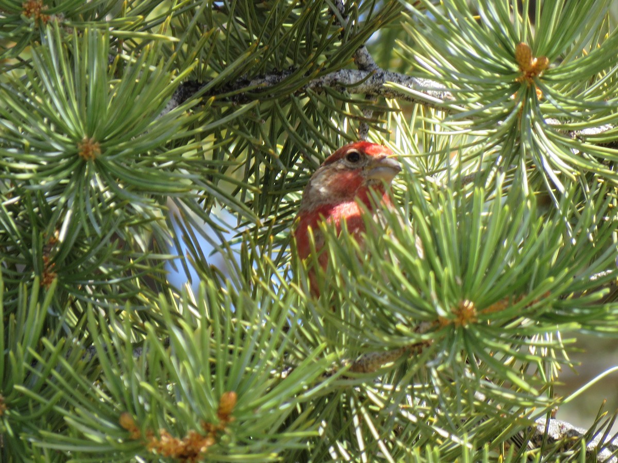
From the lens, the surface at (x=512, y=142) is about 36.4 centimeters away.
Of the surface at (x=276, y=169) and the surface at (x=383, y=39), the one in front from the camera's view is the surface at (x=276, y=169).
The picture puts the pine branch @ (x=328, y=80) at a depth of 43.9 centimeters.
The surface at (x=65, y=106) lies at roughly 33.7 centimeters from the camera.
The distance from the surface at (x=383, y=39) to the pine branch @ (x=328, y=80) is 17.2 centimeters.
